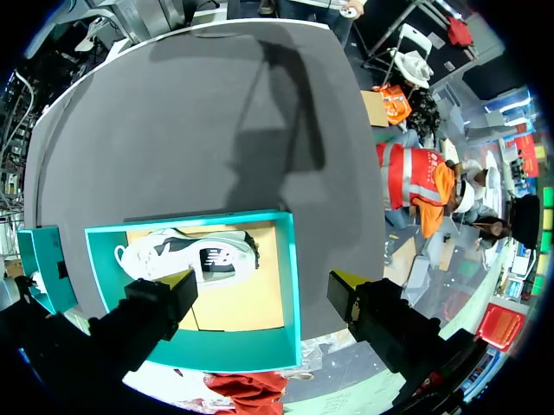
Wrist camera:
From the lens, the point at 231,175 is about 368 mm away.
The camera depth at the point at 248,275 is 293 mm.
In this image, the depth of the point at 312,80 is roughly 385 mm.
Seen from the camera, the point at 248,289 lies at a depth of 367 mm.
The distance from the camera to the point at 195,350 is 281 mm.
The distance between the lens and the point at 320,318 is 394 mm.
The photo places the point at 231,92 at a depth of 364 mm.
